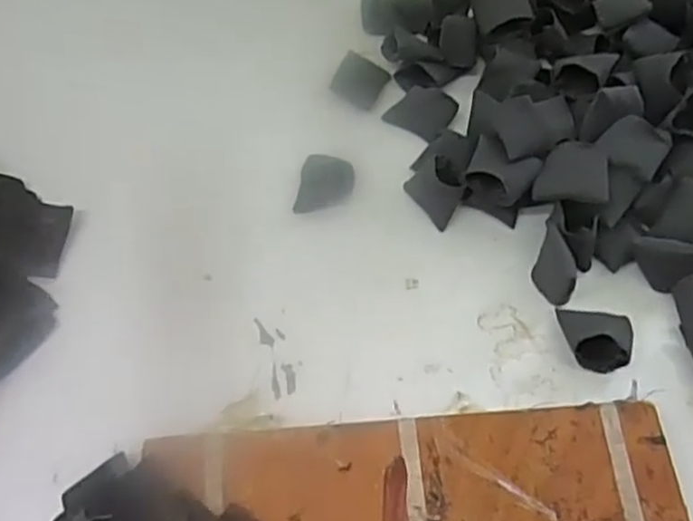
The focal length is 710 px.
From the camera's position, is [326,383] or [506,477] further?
[326,383]

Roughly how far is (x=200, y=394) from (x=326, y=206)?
147 mm

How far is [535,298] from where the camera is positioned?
42.8 cm

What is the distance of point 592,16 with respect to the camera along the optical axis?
518mm

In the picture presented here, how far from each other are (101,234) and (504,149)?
26.0 cm

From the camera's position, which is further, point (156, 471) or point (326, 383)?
point (326, 383)

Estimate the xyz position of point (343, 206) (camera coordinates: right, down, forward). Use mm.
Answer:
(-2, -36, 470)

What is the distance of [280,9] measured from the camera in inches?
25.48

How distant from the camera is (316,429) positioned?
379mm

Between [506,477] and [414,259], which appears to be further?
[414,259]

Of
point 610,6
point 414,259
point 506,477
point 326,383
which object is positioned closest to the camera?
point 506,477

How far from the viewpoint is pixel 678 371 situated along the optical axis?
398mm

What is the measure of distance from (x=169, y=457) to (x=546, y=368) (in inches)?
8.40

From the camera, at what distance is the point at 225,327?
424 mm

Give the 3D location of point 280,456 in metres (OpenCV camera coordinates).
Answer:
(-0.034, 0.101, 0.371)

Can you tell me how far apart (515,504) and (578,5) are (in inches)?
14.18

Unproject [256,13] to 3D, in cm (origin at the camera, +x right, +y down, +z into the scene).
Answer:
(-8.3, -22.7, 64.2)

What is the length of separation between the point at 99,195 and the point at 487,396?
0.284 metres

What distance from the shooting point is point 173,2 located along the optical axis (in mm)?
622

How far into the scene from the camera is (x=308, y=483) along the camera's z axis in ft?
1.193

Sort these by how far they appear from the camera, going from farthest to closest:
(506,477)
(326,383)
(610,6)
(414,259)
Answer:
(610,6) → (414,259) → (326,383) → (506,477)

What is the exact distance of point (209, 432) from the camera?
0.379m

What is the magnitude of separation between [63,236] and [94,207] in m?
0.028
